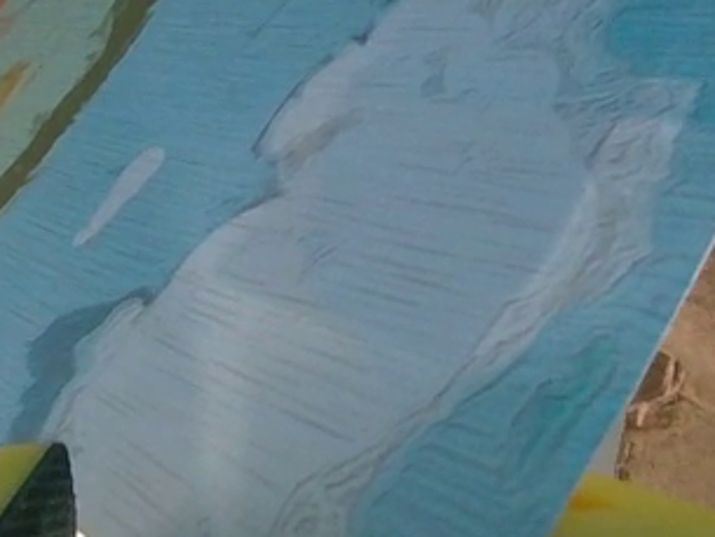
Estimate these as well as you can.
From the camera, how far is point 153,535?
10 centimeters
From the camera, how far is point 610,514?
8 centimeters
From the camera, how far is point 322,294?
10 centimeters
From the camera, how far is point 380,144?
11 centimeters
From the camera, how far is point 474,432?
9 centimeters
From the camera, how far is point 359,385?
10 centimeters
